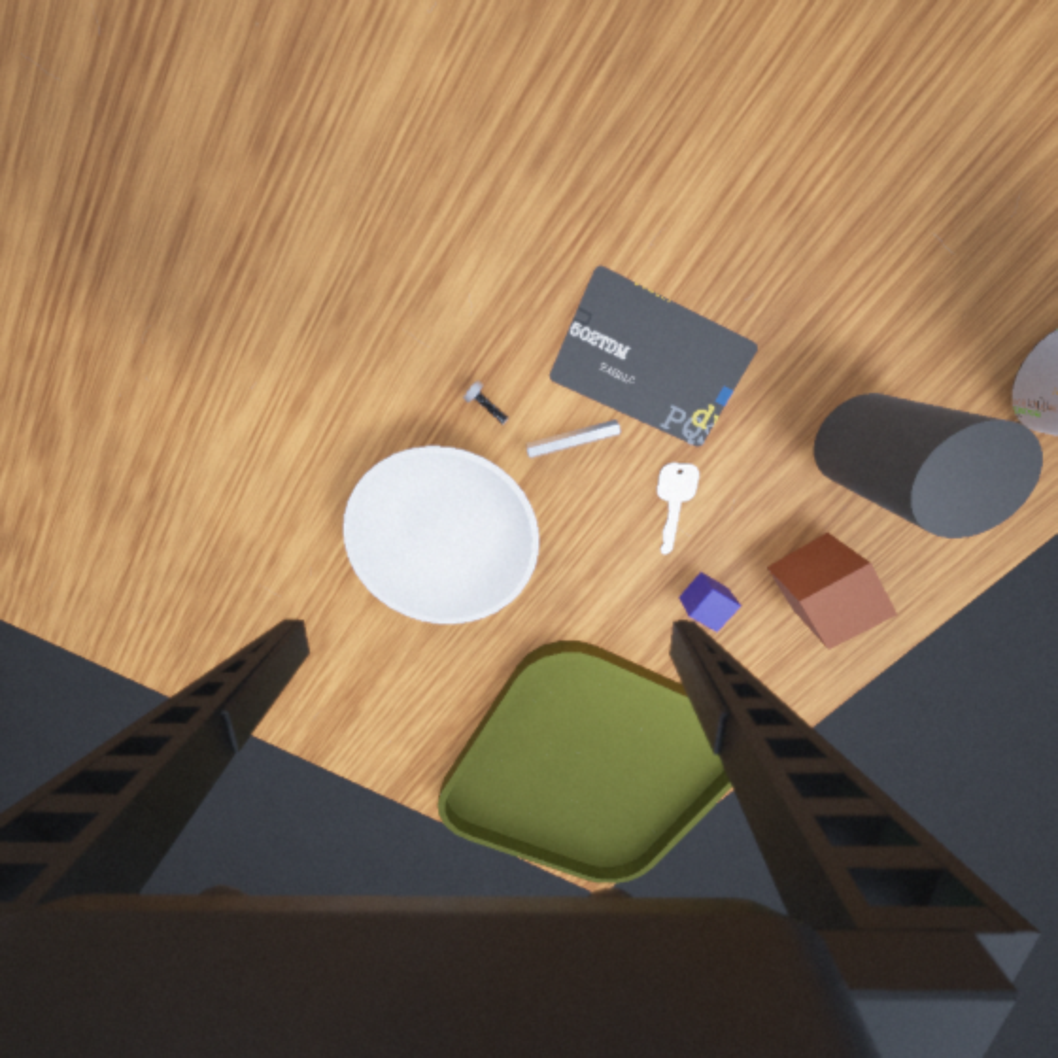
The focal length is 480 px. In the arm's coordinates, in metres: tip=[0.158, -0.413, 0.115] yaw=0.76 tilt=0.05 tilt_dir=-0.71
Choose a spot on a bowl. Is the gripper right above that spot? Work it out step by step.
Bowl: at (441, 535)
Spot straight below the gripper: (508, 480)
Gap right in the picture ≈ -0.038 m
Gap up in the picture ≈ -0.038 m
Picture right, in the arm's axes = (cos(yaw), sin(yaw)) = (cos(0.76), sin(0.76)) = (0.725, 0.689)
Picture up, in the arm's axes = (-sin(yaw), cos(yaw)) = (-0.689, 0.725)
Move = gap right × picture right + gap up × picture up = -0.038 × (0.725, 0.689) + (-0.038) × (-0.689, 0.725) = (-0.001, -0.054) m
New position = tip + move = (0.158, -0.413) + (-0.001, -0.054) = (0.157, -0.467) m
Length of the move = √((-0.001)² + (-0.054)²) = 0.054 m
Lined up (within 0.02 m)? 0.054 ≥ 0.02, so no
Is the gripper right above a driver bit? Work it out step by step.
Driver bit: at (573, 439)
Spot straight below the gripper: (508, 480)
Gap right in the picture ≈ 0.031 m
Gap up in the picture ≈ 0.016 m
Picture right, in the arm's axes = (cos(yaw), sin(yaw)) = (cos(0.76), sin(0.76)) = (0.725, 0.689)
Picture up, in the arm's axes = (-sin(yaw), cos(yaw)) = (-0.689, 0.725)
Move = gap right × picture right + gap up × picture up = 0.031 × (0.725, 0.689) + 0.016 × (-0.689, 0.725) = (0.011, 0.033) m
New position = tip + move = (0.158, -0.413) + (0.011, 0.033) = (0.169, -0.380) m
Length of the move = √(0.011² + 0.033²) = 0.035 m
Lined up (within 0.02 m)? 0.035 ≥ 0.02, so no
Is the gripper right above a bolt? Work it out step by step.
Bolt: at (484, 401)
Spot straight below the gripper: (508, 480)
Gap right in the picture ≈ -0.011 m
Gap up in the picture ≈ 0.034 m
Picture right, in the arm's axes = (cos(yaw), sin(yaw)) = (cos(0.76), sin(0.76)) = (0.725, 0.689)
Picture up, in the arm's axes = (-sin(yaw), cos(yaw)) = (-0.689, 0.725)
Move = gap right × picture right + gap up × picture up = -0.011 × (0.725, 0.689) + 0.034 × (-0.689, 0.725) = (-0.031, 0.017) m
New position = tip + move = (0.158, -0.413) + (-0.031, 0.017) = (0.127, -0.396) m
Length of the move = √((-0.031)² + 0.017²) = 0.035 m
Lined up (within 0.02 m)? 0.035 ≥ 0.02, so no
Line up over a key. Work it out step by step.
Key: at (675, 494)
Spot straight below the gripper: (508, 480)
Gap right in the picture ≈ 0.087 m
Gap up in the picture ≈ -0.015 m
Picture right, in the arm's axes = (cos(yaw), sin(yaw)) = (cos(0.76), sin(0.76)) = (0.725, 0.689)
Picture up, in the arm's axes = (-sin(yaw), cos(yaw)) = (-0.689, 0.725)
Move = gap right × picture right + gap up × picture up = 0.087 × (0.725, 0.689) + (-0.015) × (-0.689, 0.725) = (0.073, 0.049) m
New position = tip + move = (0.158, -0.413) + (0.073, 0.049) = (0.231, -0.364) m
Length of the move = √(0.073² + 0.049²) = 0.088 m
Lined up before the move (within 0.02 m)? 0.088 ≥ 0.02, so no
